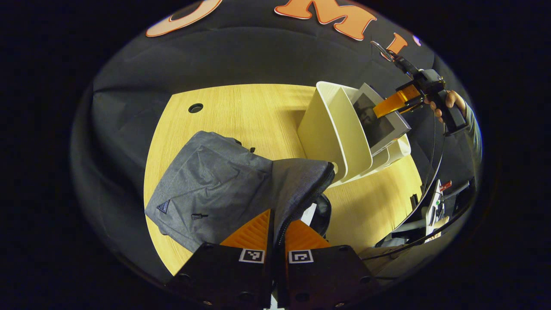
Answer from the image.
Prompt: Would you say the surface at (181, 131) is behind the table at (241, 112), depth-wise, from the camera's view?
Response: Nope.

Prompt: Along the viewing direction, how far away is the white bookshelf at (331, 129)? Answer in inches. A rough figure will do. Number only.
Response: 10

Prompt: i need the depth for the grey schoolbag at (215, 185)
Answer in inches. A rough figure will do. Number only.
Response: 11

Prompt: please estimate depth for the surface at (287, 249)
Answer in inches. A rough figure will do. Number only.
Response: 3

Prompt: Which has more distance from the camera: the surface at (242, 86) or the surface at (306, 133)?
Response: surface at (242, 86)

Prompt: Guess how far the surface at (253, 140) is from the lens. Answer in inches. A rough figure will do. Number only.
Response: 15

